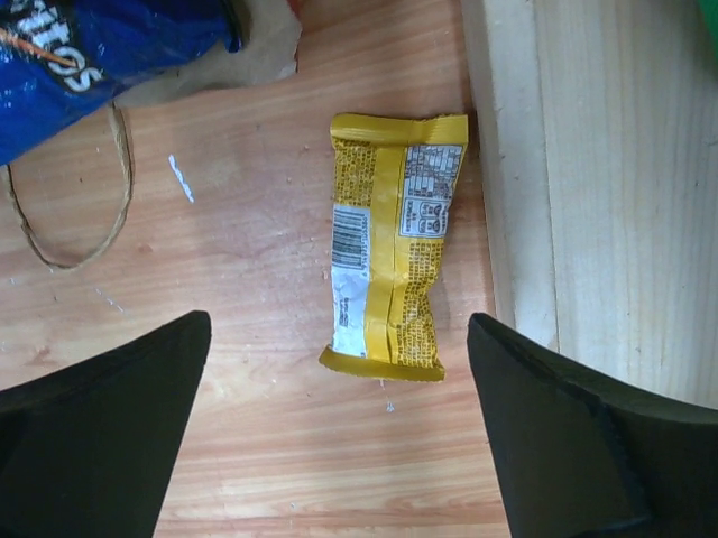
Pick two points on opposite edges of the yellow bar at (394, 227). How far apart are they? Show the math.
Physical size ≈ 12.6 cm
Edge pixels: (388, 379), (400, 117)
Size in the image = sqrt((400 - 388)^2 + (379 - 117)^2) = 262 px
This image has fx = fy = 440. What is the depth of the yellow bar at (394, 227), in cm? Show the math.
Distance = focal length * physical size / size in the image = 440 * 12.6 / 262 = 21.2 cm
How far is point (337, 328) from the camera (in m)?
0.22
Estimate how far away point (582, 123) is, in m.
0.19
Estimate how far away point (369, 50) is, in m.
0.20
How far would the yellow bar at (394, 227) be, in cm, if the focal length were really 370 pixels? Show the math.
Distance = focal length * physical size / size in the image = 370 * 12.6 / 262 = 17.8 cm
